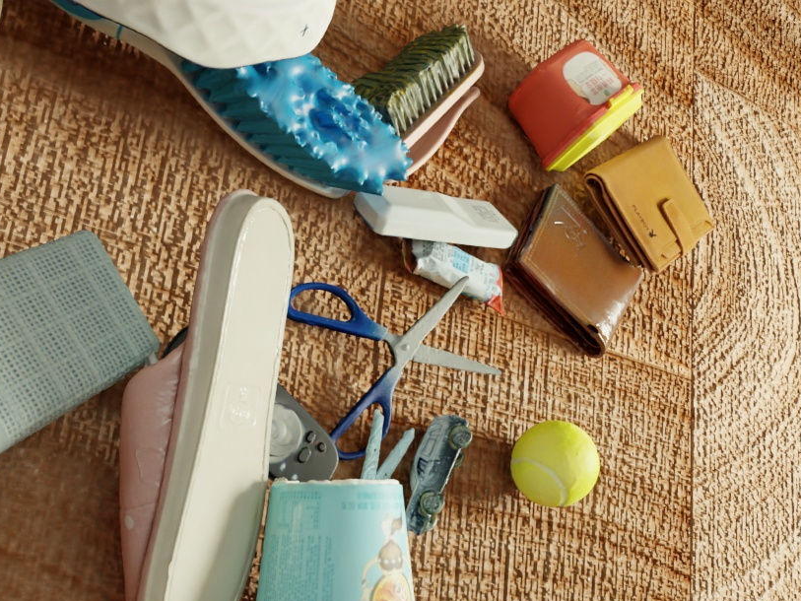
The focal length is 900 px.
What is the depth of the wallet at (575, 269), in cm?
75.6
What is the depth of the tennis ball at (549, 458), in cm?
67.7
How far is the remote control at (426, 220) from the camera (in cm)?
67.8
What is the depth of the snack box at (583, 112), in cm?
76.1
